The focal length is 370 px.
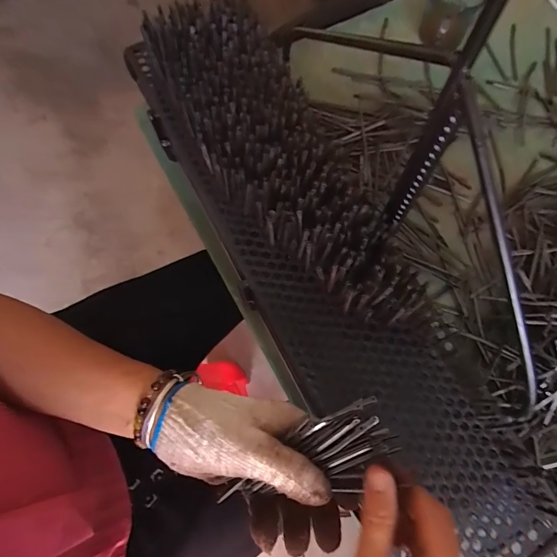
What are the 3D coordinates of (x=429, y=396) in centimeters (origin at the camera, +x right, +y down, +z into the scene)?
(13.0, 10.2, 29.3)

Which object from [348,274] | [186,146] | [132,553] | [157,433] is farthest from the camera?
[186,146]

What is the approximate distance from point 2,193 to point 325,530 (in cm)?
143.3

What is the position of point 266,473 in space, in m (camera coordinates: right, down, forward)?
(-0.007, 0.123, 0.220)

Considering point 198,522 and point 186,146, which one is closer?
point 198,522

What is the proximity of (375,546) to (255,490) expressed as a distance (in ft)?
0.288

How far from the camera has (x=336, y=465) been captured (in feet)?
0.769

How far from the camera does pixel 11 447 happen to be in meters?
0.258

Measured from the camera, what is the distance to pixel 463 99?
0.214 meters

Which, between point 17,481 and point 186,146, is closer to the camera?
point 17,481

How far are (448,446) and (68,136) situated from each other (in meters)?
1.384

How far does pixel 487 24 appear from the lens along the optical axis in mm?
191

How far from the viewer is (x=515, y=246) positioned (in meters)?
0.419

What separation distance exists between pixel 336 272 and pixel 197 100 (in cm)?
20.8

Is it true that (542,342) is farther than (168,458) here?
Yes

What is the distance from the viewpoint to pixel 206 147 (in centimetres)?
35.0

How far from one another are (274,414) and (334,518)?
82 mm

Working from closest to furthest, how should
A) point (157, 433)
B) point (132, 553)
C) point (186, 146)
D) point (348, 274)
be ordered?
point (157, 433) < point (348, 274) < point (132, 553) < point (186, 146)

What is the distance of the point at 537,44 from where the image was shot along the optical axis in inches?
20.98

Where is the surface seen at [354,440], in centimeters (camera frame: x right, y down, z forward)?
(5.2, 11.1, 23.5)

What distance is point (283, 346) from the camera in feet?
1.028

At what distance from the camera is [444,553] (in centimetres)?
18.4

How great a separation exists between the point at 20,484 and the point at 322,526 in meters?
0.202
